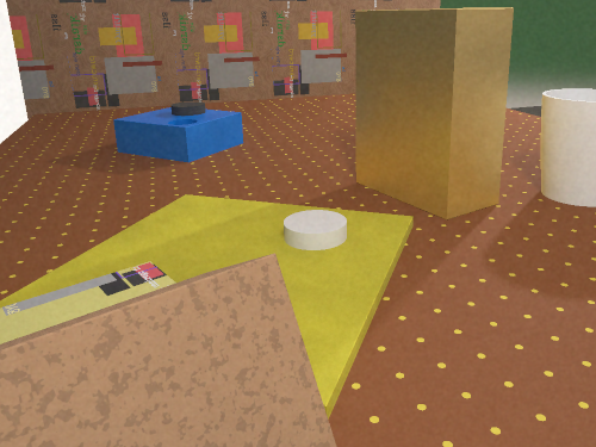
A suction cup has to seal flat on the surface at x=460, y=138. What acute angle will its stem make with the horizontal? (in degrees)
0

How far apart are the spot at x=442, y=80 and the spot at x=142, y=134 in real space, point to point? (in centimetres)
37.3

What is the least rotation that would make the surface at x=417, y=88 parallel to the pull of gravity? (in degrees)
0

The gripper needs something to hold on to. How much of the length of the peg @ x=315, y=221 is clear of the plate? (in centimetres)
1.2

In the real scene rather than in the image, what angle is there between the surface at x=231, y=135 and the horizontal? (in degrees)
90

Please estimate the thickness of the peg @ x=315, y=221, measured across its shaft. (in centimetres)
4.3

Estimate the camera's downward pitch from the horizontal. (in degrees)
22

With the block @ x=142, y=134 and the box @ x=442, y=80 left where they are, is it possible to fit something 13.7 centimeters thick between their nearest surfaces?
Yep.

